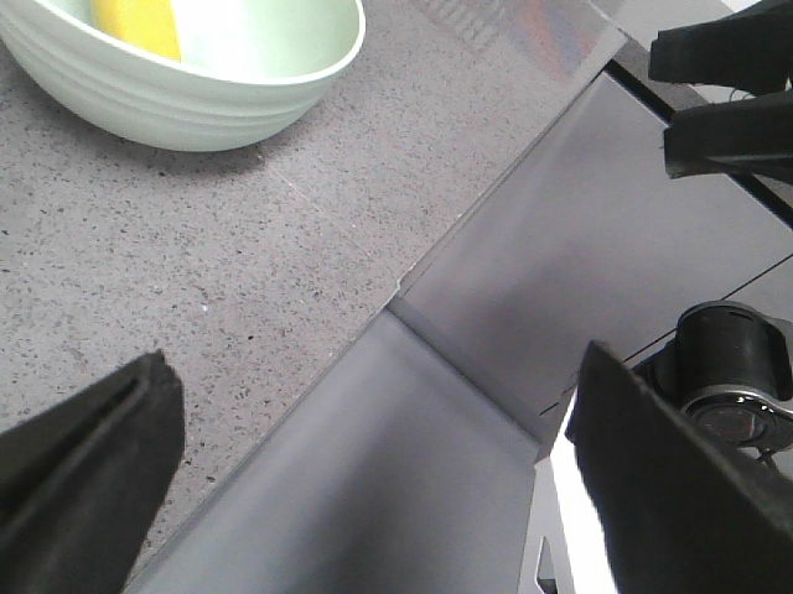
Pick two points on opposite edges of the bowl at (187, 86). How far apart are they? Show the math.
Actual size ≈ 13.9 cm
Edge pixels: (30, 76), (335, 76)
Size in the image = 335 − 30 = 305 px
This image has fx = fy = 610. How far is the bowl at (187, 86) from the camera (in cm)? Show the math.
Distance = focal length × actual size / size in the image = 610 × 13.9 / 305 = 27.8 cm
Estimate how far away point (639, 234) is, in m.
1.019
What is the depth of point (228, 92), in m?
0.268
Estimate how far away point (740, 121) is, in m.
0.256
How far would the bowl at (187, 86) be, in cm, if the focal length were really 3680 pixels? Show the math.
Distance = focal length × actual size / size in the image = 3680 × 13.9 / 305 = 167.7 cm
